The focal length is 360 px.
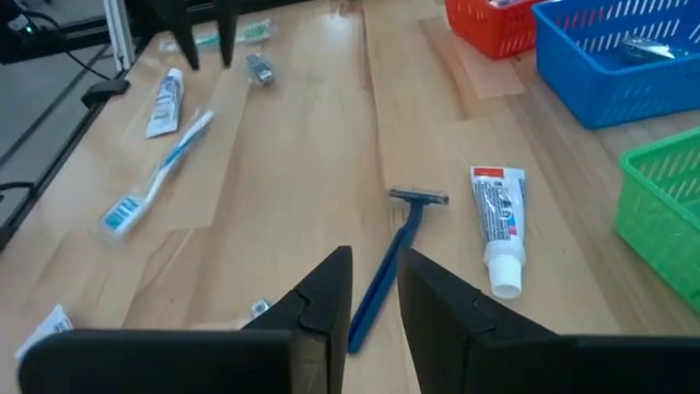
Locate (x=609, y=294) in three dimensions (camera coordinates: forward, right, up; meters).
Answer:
(0.193, 0.144, -0.052)

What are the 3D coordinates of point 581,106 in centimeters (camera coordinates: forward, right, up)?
(26.7, 17.7, 7.1)

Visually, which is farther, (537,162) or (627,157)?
(537,162)

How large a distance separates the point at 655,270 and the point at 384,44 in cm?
33.2

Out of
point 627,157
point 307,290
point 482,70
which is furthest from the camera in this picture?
point 482,70

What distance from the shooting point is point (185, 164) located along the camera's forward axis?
33.3cm

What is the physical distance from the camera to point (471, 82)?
1.101 feet

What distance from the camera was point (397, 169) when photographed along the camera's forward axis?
0.922 ft

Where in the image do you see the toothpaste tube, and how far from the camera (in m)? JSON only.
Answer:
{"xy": [498, 223], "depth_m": 0.213}

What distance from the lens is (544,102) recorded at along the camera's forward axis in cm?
30.0

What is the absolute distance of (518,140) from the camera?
0.28 m

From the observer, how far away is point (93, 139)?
392mm

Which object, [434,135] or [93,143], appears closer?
[434,135]

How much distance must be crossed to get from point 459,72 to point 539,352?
0.35 meters

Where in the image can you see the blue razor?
(395, 246)

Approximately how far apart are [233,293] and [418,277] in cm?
18.2

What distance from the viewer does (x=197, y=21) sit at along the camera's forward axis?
555 millimetres

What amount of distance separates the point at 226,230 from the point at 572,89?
0.29 m

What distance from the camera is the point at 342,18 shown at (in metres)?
0.47
